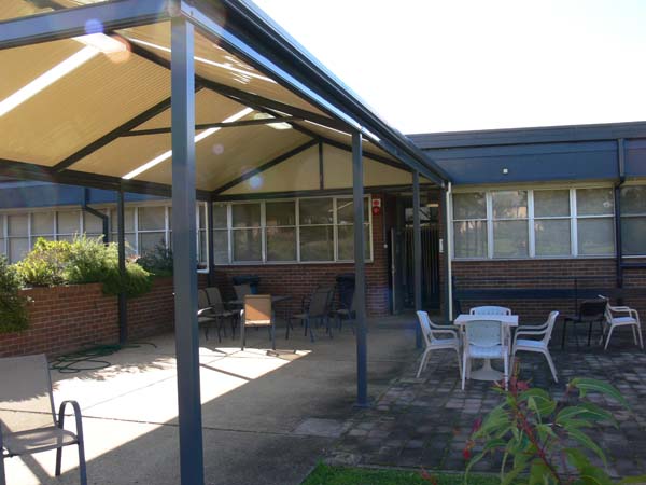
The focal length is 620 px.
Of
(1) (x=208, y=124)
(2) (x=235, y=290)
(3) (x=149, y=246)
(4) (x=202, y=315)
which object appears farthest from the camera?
(3) (x=149, y=246)

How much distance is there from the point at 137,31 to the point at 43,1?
33.4 inches

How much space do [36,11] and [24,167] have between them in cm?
341

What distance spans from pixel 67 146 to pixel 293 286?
637 centimetres

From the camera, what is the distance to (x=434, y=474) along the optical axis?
13.9 ft

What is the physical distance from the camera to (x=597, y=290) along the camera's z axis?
1148 centimetres

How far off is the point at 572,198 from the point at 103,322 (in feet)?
30.0

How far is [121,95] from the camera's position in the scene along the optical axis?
8172 millimetres

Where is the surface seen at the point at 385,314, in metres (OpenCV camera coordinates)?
(1.36, 1.55, 13.42)

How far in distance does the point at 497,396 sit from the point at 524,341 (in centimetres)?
131

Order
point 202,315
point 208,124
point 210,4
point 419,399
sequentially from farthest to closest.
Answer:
point 202,315, point 208,124, point 419,399, point 210,4

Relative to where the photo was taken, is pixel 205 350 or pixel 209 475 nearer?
pixel 209 475

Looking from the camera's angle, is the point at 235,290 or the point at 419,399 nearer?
the point at 419,399

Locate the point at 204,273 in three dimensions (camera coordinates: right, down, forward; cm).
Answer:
(-275, 71, 1434)

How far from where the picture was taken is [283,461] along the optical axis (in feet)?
15.0

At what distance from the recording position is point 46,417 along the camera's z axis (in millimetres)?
4387

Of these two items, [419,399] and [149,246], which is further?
[149,246]

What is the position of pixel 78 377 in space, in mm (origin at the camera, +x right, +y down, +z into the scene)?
(-3083, 1701, 7797)

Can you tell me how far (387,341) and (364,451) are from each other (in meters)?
5.58

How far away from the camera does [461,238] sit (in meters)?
13.0

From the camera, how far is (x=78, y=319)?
384 inches

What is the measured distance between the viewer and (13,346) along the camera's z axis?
8.40 metres

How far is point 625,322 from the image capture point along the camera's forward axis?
9078 mm
